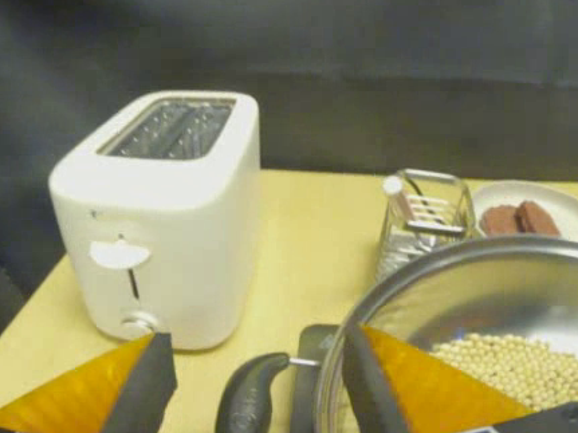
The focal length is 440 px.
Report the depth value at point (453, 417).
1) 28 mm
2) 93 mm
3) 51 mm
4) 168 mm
2
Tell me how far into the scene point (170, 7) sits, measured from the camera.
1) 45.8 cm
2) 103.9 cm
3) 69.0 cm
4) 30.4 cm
1
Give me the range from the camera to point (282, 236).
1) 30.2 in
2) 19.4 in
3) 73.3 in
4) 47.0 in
2
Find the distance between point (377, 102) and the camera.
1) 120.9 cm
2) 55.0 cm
2
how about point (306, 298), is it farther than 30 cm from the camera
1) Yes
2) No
1
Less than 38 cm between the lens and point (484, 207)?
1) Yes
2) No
2
